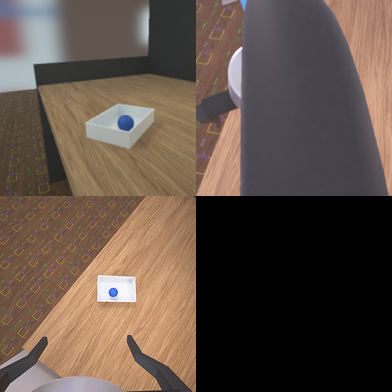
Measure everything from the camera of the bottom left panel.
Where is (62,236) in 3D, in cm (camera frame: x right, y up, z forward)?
(-44.9, 72.0, 126.8)

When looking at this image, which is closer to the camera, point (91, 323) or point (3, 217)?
point (91, 323)

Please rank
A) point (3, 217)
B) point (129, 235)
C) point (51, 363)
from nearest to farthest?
1. point (51, 363)
2. point (129, 235)
3. point (3, 217)

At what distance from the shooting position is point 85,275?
48.6 cm

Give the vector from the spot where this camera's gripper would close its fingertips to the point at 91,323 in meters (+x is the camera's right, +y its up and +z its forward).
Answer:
(-0.017, -0.072, 0.325)

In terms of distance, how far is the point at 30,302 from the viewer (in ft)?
3.682

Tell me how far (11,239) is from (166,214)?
1558 mm

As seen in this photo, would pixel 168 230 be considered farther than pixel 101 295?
Yes

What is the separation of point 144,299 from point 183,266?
0.983 ft

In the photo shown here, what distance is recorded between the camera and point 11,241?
119.1cm

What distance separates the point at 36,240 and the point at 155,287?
140.0cm

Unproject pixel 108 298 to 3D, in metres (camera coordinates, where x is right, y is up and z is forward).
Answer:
(0.050, -0.022, 0.480)

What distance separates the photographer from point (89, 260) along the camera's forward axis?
1.264m

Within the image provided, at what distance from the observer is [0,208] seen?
123.3cm

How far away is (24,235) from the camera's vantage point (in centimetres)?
121.8

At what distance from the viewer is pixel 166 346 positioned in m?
0.481

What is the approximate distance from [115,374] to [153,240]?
2.266 ft

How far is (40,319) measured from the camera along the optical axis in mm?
1109

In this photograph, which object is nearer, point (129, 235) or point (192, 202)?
point (129, 235)

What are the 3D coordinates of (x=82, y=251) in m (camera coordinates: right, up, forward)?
(-0.195, 0.537, 1.270)

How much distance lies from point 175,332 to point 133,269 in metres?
0.377

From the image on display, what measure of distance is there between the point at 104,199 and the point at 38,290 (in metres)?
1.510

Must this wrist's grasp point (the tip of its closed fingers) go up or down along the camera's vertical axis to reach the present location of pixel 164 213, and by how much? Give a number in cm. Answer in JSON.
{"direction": "up", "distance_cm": 52.7}

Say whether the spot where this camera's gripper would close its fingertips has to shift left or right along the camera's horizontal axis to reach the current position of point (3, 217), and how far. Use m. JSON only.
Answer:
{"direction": "left", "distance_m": 1.126}

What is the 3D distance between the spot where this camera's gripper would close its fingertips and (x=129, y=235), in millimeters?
582

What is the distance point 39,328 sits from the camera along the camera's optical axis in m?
0.432

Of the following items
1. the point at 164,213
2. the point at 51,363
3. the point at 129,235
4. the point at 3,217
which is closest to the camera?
the point at 51,363
